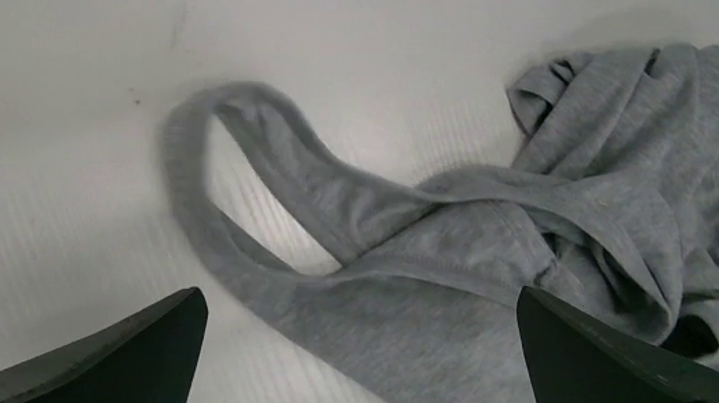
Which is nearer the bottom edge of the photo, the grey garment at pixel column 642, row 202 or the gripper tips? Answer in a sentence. The gripper tips are nearer the bottom of the photo than the grey garment at pixel column 642, row 202.
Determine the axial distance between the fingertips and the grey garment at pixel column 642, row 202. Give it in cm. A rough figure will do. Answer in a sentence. The approach-axis offset between the TCP and the grey garment at pixel column 642, row 202 is 12 cm.
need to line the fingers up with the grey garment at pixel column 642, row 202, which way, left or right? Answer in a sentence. For alignment with the grey garment at pixel column 642, row 202, the direction of travel is right.
